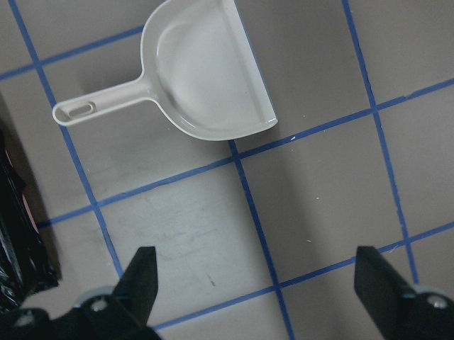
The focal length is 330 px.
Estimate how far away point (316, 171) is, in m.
0.548
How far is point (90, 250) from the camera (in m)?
0.535
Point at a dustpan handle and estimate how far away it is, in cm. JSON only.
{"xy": [69, 112], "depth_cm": 42.6}
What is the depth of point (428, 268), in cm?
58.5
